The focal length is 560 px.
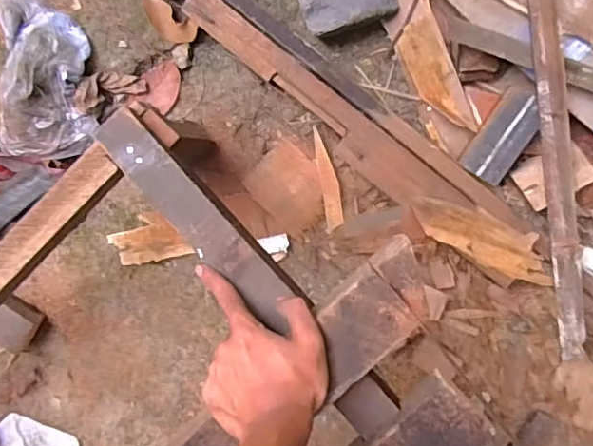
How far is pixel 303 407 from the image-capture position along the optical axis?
0.44 m

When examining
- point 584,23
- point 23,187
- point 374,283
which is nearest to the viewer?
point 374,283

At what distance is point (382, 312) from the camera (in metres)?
0.47

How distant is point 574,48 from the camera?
69.2 centimetres

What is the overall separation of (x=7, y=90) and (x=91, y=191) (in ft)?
0.98

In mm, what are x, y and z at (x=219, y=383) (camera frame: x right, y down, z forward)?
(-65, 131, 466)

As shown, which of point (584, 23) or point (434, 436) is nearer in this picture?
point (434, 436)

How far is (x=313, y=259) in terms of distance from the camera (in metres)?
0.81

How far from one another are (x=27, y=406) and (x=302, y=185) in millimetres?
534

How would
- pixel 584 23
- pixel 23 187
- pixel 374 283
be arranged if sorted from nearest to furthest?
pixel 374 283, pixel 584 23, pixel 23 187

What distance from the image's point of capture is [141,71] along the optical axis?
0.77 meters

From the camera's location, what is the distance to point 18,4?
0.72m

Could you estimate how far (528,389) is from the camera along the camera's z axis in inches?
33.17

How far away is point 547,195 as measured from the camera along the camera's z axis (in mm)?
729

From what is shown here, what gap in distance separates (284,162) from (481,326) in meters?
0.36

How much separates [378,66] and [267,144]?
18.5 cm

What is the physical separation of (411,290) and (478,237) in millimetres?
317

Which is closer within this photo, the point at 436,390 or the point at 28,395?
the point at 436,390

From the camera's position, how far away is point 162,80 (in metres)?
0.77

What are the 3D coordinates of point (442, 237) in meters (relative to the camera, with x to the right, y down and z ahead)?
(0.189, 0.017, 0.765)

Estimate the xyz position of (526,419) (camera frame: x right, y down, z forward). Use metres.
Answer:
(0.313, 0.268, 0.832)

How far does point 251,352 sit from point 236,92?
431 millimetres

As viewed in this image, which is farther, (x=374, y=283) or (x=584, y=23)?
(x=584, y=23)
